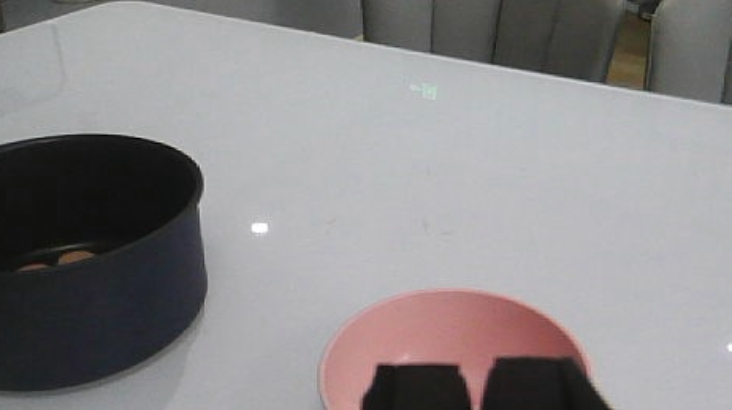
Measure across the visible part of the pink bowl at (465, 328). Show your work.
Real span ≈ 13.3 cm
Edge pixels: (319, 373), (566, 332)
Span in pixels = sqrt((566 - 319)^2 + (373 - 332)^2) = 250 px
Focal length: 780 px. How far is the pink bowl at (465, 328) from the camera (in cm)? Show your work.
Depth = focal length * real span / span in pixels = 780 * 13.3 / 250 = 41.5 cm
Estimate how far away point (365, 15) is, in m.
1.380
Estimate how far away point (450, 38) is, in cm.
141.4
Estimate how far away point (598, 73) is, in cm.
125.4
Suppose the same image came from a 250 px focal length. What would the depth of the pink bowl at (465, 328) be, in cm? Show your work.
Depth = focal length * real span / span in pixels = 250 * 13.3 / 250 = 13.3 cm
